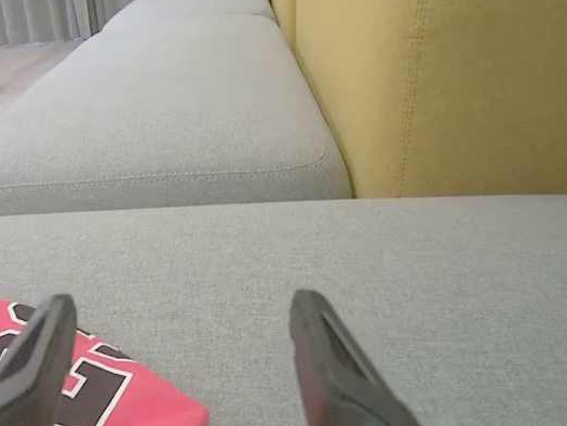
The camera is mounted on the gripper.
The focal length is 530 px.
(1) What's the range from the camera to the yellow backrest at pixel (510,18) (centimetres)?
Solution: About 53.6 centimetres
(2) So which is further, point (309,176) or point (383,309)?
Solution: Point (309,176)
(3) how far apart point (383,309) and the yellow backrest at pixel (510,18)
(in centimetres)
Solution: About 33.8 centimetres
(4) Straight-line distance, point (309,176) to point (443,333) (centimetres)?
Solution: About 38.0 centimetres
